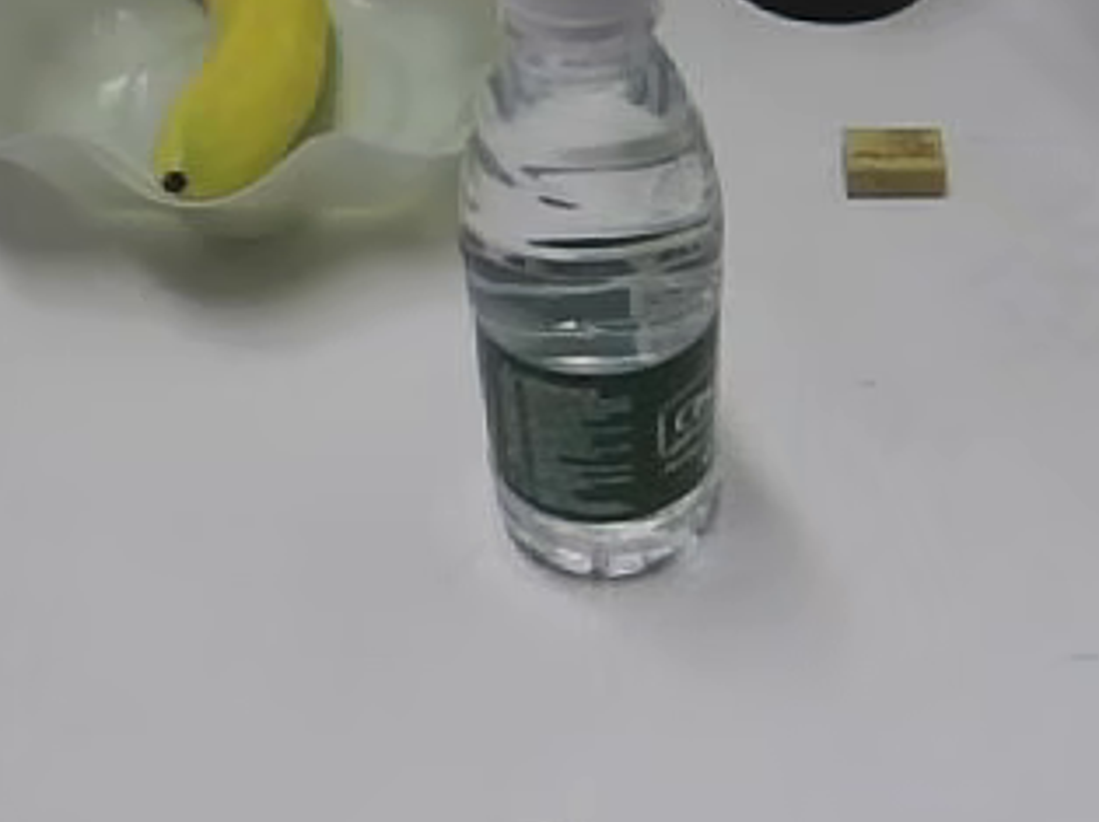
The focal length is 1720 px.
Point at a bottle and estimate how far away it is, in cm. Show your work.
Position in the image: (589, 285)
Endpoints: (460, 232), (722, 232)
Span in pixels = 722 - 460 = 262 px
Real span ~ 5.7 cm
Distance from the camera = focal length * real span / span in pixels = 1720 * 5.7 / 262 = 37.4 cm
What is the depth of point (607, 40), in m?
0.338
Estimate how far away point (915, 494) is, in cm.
46.6
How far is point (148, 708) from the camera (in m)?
0.414
